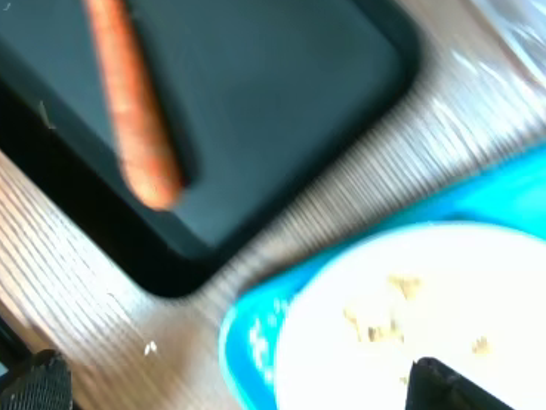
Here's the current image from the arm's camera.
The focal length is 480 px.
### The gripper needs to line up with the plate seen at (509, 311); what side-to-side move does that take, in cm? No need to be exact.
right: 14 centimeters

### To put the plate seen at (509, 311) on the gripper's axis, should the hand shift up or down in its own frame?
down

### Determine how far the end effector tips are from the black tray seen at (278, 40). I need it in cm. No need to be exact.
19 centimeters

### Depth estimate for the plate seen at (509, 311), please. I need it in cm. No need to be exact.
25 centimeters

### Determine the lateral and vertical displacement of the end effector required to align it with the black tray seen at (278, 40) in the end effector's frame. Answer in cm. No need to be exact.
right: 2 centimeters, then up: 4 centimeters

